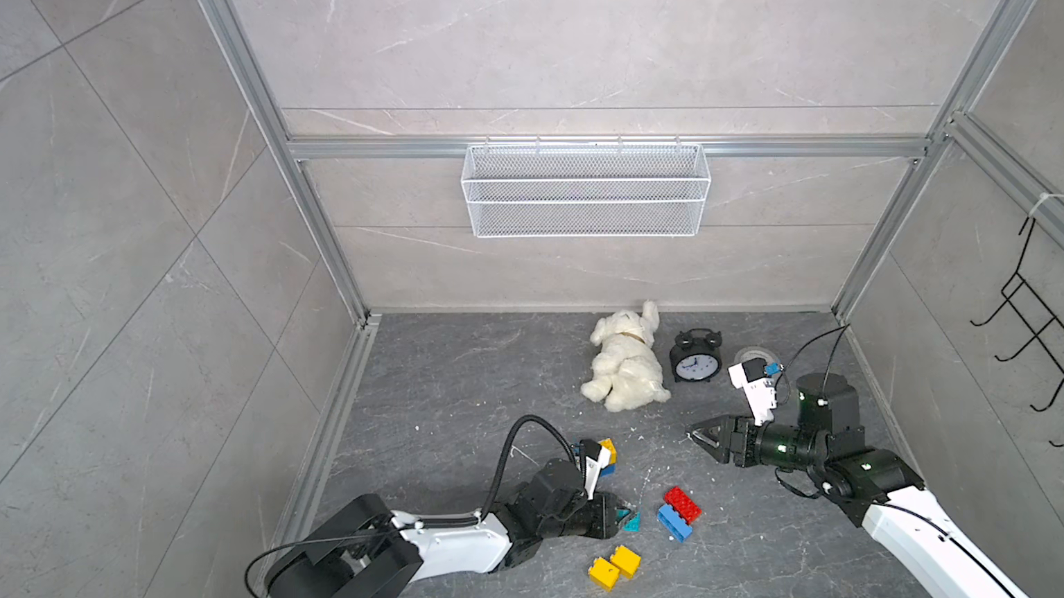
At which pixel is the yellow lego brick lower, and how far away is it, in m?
(606, 574), 0.818 m
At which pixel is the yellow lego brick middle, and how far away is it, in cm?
(628, 563), 83.1 cm
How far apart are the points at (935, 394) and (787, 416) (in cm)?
27.6
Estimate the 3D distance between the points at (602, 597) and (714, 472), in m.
0.314
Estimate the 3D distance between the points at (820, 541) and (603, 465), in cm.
41.6
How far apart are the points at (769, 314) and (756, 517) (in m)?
0.529
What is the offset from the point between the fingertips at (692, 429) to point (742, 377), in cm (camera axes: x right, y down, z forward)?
5.7, -8.1, -5.3
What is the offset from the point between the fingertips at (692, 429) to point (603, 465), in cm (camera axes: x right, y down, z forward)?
-13.2, 6.4, 4.4
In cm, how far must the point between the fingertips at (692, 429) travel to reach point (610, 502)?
16.5
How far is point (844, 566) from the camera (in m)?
0.853
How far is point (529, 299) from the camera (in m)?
1.250
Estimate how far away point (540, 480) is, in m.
0.676
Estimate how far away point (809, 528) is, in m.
0.895
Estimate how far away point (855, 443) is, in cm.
60.1
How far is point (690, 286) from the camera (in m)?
1.216
